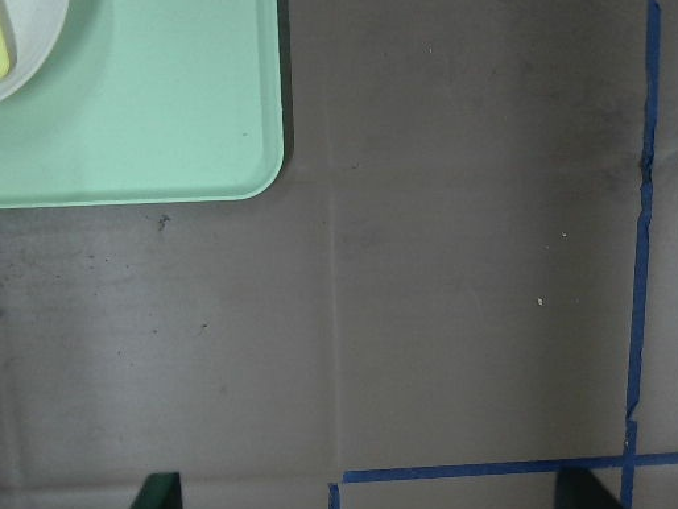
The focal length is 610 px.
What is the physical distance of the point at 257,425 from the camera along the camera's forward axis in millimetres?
472

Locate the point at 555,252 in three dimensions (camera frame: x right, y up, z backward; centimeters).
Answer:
(16.3, 0.1, -46.3)

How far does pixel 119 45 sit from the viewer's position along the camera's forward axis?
1.368ft

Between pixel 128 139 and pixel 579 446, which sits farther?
pixel 579 446

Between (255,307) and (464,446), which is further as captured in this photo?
(464,446)

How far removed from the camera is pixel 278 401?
18.52 inches

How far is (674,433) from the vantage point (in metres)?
0.497

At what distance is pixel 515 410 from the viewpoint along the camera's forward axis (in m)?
0.484

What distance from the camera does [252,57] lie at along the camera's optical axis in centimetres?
42.4

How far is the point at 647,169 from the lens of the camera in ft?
1.498

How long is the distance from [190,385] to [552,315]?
0.282 metres

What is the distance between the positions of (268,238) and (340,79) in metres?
0.124

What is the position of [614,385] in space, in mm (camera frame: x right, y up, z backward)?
(217, -104, -485)

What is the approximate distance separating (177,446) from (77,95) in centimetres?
27.1

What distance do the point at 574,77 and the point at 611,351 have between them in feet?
0.693

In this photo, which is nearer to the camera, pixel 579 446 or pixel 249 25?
pixel 249 25

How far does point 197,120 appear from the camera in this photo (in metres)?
0.429

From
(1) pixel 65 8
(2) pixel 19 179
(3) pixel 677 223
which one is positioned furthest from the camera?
(3) pixel 677 223

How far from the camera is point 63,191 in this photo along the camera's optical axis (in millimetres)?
431

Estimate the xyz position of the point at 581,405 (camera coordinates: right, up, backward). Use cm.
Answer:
(19.2, -12.0, -48.7)

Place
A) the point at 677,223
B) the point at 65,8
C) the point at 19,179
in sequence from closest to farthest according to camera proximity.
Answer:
the point at 65,8, the point at 19,179, the point at 677,223

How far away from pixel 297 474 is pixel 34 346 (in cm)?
22.4

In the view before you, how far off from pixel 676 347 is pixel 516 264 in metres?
0.148
